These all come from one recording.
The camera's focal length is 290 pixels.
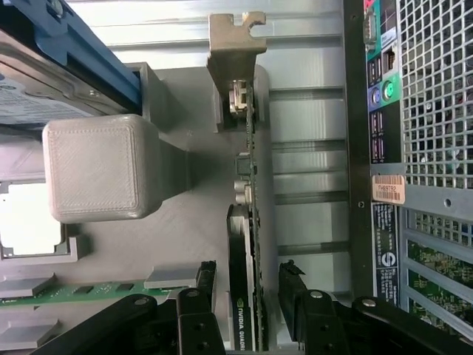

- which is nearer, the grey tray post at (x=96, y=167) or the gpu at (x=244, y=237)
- The grey tray post.
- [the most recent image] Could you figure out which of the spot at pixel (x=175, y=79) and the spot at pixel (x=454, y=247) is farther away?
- The spot at pixel (x=175, y=79), by depth.
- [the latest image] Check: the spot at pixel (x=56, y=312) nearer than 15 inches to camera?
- Yes
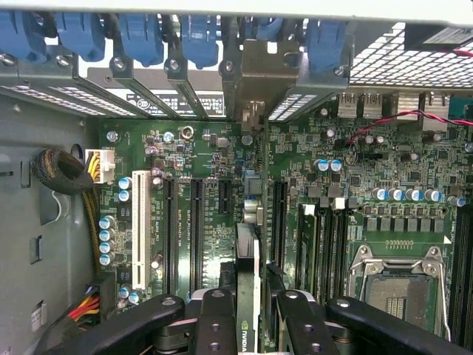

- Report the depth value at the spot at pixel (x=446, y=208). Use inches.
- 8.8 inches.
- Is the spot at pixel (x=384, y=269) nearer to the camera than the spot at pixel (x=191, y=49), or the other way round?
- Looks like the spot at pixel (x=191, y=49).
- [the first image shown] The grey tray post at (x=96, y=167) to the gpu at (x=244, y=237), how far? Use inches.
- My estimate is 3.3 inches.
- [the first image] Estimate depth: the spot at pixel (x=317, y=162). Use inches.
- About 8.8 inches.
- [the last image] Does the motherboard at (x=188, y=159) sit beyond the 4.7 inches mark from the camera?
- Yes
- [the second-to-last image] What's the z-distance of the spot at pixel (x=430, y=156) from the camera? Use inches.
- That's 5.8 inches.
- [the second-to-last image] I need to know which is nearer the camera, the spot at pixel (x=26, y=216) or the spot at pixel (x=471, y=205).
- That would be the spot at pixel (x=471, y=205).
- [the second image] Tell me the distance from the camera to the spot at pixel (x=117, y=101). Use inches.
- I'd estimate 6.1 inches.
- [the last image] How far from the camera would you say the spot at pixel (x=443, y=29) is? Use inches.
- It's about 3.0 inches away.
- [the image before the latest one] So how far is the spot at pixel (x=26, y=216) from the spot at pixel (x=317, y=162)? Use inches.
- I get 8.4 inches.
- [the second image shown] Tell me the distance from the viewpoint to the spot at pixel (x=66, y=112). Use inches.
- The depth is 7.1 inches.
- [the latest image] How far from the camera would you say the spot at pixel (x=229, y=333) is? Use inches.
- The spot at pixel (x=229, y=333) sits about 3.1 inches away.
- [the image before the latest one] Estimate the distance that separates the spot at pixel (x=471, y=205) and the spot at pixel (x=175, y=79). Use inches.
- Around 7.6 inches.
